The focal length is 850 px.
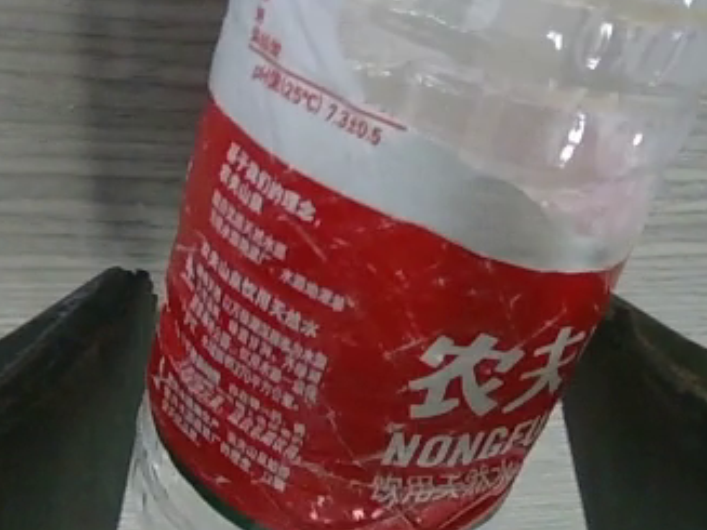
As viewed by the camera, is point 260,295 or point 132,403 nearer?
point 260,295

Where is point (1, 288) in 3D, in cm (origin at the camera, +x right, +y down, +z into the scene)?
(-6.5, 0.4, 15.8)

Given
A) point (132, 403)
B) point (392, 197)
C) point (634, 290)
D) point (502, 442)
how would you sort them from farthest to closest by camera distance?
point (634, 290), point (132, 403), point (502, 442), point (392, 197)

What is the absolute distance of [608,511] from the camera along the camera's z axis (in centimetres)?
12.0

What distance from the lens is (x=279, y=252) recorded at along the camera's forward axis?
10.0cm

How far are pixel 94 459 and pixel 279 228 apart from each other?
0.155ft

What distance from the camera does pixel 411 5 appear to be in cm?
8.5

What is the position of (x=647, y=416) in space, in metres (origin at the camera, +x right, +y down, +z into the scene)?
(0.035, 0.018, 0.102)

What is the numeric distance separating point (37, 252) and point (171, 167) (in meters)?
0.03

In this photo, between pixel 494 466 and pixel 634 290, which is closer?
pixel 494 466

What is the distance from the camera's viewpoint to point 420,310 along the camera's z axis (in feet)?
0.32

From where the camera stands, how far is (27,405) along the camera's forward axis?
0.10 metres

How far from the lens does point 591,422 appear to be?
12.6 cm

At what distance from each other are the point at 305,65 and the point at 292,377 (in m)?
0.04

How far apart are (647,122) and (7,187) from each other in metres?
0.11

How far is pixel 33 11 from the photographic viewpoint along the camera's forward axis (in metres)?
0.13

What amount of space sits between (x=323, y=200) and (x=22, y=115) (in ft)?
0.23

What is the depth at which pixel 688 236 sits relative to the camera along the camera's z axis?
0.588ft

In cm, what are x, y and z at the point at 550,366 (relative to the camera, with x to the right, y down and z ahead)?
(2.5, 1.3, 10.9)

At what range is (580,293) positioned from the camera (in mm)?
103

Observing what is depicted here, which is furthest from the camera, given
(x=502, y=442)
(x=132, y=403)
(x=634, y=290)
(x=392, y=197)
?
(x=634, y=290)
